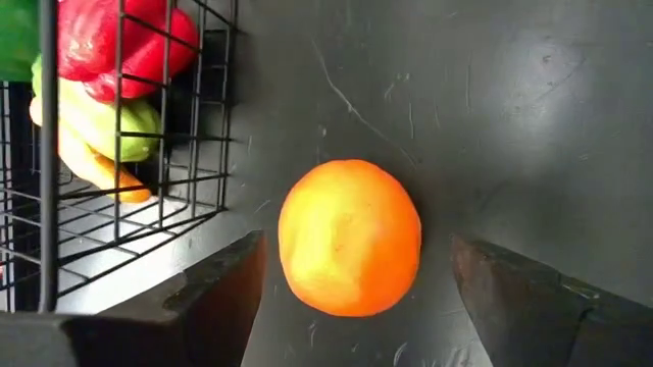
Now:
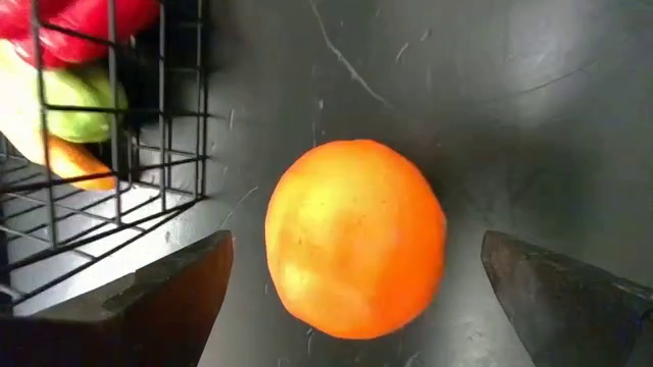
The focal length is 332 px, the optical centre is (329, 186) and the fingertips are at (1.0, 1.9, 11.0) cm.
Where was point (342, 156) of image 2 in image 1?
[337, 172]
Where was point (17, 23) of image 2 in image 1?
[92, 70]
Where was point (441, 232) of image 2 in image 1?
[413, 230]
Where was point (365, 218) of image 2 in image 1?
[355, 217]
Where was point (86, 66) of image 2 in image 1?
[134, 100]
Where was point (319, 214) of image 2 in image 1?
[320, 216]
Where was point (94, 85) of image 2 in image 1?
[139, 115]
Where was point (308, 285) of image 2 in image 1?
[311, 272]
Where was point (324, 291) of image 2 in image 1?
[324, 276]
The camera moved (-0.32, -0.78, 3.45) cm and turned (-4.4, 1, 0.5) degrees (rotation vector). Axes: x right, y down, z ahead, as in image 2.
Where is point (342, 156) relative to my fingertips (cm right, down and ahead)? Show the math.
Match in image 1: (337, 172)
Lens distortion: small
Without the rotation = (337, 172) rotated by (4.4, -1, -0.5) degrees = (331, 146)
Parallax in x = 331 - 342 = -11 px
Pixels from centre = 331 - 329 = 2 px
Depth = (focal length * move right - pixels from centre * move ahead) / parallax = (332 * (-0.32) - 2 * 3.45) / (-11) = (-106.24 - 6.9) / (-11) = -113.14 / (-11) = 10.3 cm
Right of the camera = (x - centre x) * depth / focal length = (342 - 329) * 10.3 / 332 = 0.4 cm
Down from the camera = (y - centre y) * depth / focal length = (156 - 186) * 10.3 / 332 = -0.9 cm
Offset = (right, down, depth) - fingertips = (0.4, -0.9, 10.3) - (1.0, 1.9, 11.0) = (-0.6, -2.8, -0.7) cm
Between the fingers? no
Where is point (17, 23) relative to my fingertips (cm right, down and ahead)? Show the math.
Match in image 1: (92, 70)
Lens distortion: small
Without the rotation = (92, 70) rotated by (4.4, -1, -0.5) degrees = (74, 41)
Parallax in x = 74 - 17 = 57 px
Pixels from centre = 74 - 329 = -255 px
Depth = (focal length * move right - pixels from centre * move ahead) / parallax = (332 * (-0.32) - (-255) * 3.45) / 57 = (-106.24 - (-879.75)) / 57 = 773.51 / 57 = 13.6 cm
Right of the camera = (x - centre x) * depth / focal length = (17 - 329) * 13.6 / 332 = -12.8 cm
Down from the camera = (y - centre y) * depth / focal length = (23 - 186) * 13.6 / 332 = -6.7 cm
Offset = (right, down, depth) - fingertips = (-12.8, -6.7, 13.6) - (1.0, 1.9, 11.0) = (-13.8, -8.6, 2.6) cm
Between the fingers? no
